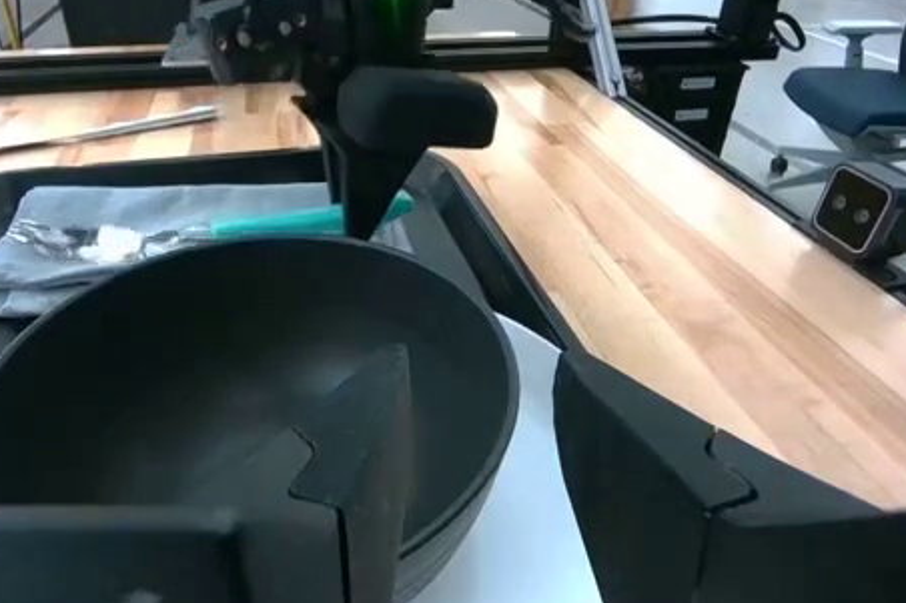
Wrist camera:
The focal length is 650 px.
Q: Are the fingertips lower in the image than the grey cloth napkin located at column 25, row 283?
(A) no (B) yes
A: B
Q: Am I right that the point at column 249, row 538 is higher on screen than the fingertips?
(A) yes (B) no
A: B
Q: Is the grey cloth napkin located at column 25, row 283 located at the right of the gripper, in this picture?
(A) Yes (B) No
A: B
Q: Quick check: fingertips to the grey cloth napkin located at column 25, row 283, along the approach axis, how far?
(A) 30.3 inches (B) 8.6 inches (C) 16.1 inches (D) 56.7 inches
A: B
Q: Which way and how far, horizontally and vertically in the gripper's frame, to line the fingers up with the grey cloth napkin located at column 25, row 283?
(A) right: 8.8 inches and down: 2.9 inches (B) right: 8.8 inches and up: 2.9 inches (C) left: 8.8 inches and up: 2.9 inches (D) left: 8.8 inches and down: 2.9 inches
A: D
